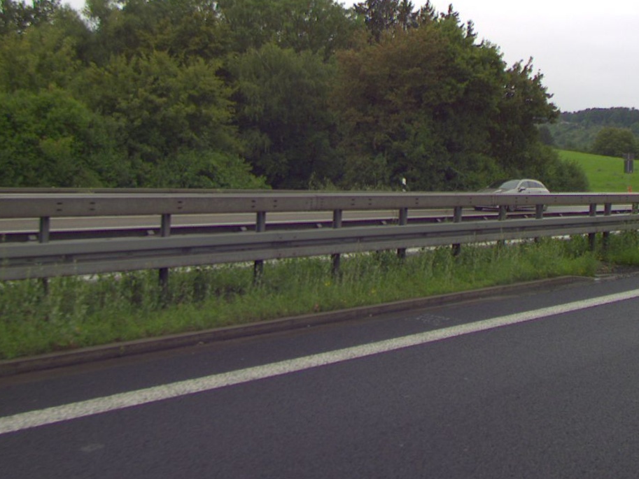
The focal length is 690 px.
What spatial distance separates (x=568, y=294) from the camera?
970 centimetres

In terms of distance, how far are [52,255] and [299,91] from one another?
45.8m

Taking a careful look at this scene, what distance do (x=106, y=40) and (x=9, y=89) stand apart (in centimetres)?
2183

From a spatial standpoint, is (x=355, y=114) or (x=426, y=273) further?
(x=355, y=114)

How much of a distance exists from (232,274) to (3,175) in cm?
1625

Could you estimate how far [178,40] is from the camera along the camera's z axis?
46504mm

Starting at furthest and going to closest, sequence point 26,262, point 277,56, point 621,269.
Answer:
point 277,56
point 621,269
point 26,262

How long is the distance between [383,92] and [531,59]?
11.8m

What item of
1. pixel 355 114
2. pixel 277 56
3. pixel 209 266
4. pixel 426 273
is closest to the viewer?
pixel 209 266

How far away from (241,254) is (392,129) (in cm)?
2867

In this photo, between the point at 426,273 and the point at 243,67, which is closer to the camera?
the point at 426,273

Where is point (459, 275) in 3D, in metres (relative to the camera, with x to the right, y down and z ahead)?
(2.05, 0.49, 10.31)

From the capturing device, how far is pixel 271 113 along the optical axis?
43298 mm

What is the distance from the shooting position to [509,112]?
4230cm

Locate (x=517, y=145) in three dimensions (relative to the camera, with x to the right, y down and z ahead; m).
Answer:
(12.19, -5.57, 42.85)

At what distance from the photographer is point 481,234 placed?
10.9 meters

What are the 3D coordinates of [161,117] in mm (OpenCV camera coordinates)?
(-6307, -4693, 27246)

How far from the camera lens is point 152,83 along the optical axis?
26786mm

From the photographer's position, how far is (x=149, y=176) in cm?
2556

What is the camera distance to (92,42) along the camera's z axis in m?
46.5

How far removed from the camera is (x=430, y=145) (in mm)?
36953

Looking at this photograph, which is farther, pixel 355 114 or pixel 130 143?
pixel 355 114

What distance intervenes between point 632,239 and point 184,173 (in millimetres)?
16587
